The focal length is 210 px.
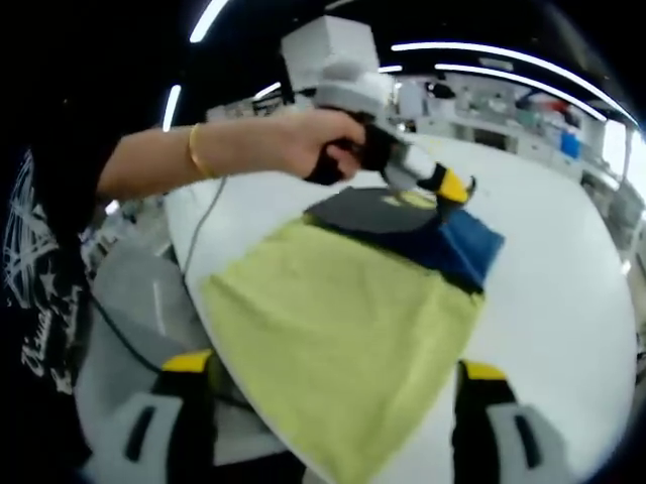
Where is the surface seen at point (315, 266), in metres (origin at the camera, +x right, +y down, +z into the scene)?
(-0.023, 0.010, 0.302)

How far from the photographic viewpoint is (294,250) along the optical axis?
0.339 m

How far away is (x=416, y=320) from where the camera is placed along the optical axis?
8.14 inches

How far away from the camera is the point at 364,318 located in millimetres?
224

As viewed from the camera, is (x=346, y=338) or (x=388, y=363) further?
(x=346, y=338)

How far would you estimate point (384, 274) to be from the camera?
26.5 cm

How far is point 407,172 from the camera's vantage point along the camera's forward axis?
165 millimetres

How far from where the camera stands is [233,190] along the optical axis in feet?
2.314

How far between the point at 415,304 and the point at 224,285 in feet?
0.912

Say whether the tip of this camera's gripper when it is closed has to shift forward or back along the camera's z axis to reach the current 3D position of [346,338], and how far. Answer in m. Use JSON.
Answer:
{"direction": "forward", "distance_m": 0.082}

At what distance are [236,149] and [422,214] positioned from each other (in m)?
0.311

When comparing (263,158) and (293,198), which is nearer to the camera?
(263,158)

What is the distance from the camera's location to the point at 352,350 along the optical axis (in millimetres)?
198

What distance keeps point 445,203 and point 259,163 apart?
19.0 cm

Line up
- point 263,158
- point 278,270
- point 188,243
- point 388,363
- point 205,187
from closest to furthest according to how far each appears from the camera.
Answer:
point 263,158 < point 388,363 < point 278,270 < point 188,243 < point 205,187

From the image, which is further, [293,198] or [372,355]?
[293,198]

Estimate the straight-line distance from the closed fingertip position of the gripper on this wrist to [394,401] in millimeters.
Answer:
85

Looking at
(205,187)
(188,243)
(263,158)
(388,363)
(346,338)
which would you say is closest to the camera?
(263,158)

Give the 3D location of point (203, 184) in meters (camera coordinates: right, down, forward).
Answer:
(-0.738, -0.437, 1.007)

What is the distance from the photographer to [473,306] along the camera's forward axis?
0.651 ft

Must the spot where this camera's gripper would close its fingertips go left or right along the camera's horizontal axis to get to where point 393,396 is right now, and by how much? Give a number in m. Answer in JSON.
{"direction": "right", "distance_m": 0.043}

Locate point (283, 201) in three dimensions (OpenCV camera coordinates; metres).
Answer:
(-0.120, -0.146, 0.505)

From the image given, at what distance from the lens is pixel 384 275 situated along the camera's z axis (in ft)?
0.866

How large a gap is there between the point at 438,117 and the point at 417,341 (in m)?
2.480

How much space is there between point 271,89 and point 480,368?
6.604 metres

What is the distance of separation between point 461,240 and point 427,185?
15.4 centimetres

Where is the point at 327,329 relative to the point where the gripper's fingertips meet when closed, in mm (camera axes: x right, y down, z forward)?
(-15, 20, 94)
